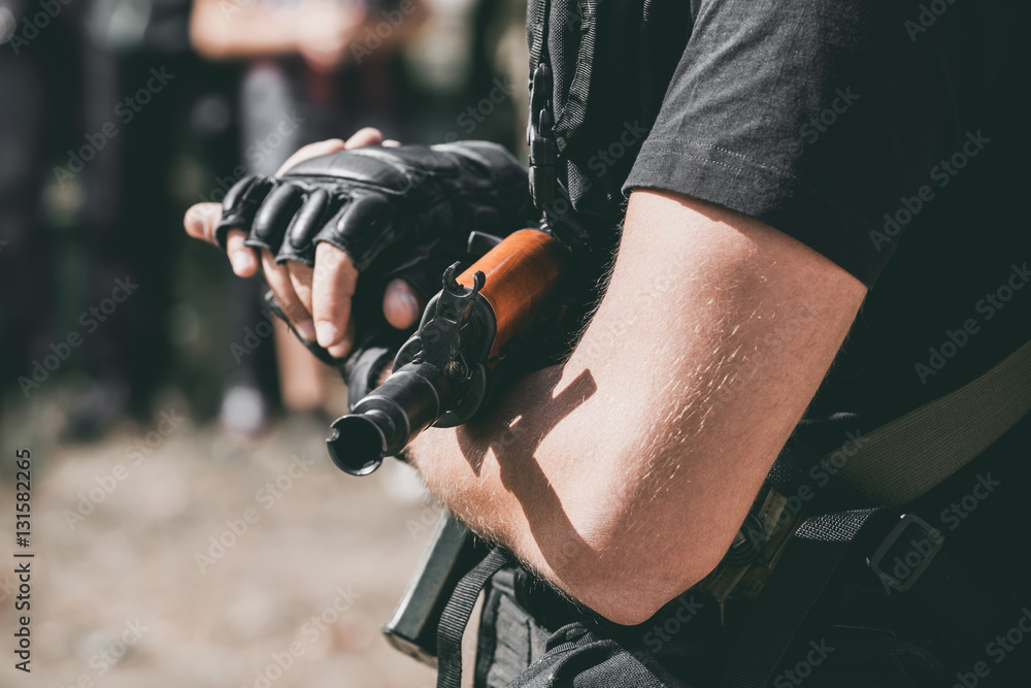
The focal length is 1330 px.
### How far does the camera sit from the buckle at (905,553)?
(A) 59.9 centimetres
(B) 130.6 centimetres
A

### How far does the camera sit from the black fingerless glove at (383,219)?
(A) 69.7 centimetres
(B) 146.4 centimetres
A

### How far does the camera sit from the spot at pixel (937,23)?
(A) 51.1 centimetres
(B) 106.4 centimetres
A

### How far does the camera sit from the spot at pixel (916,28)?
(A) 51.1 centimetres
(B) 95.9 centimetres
A

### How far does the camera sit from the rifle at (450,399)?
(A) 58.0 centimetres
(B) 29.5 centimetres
A

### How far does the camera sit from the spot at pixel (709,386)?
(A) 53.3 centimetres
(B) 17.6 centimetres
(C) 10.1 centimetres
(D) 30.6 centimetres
A

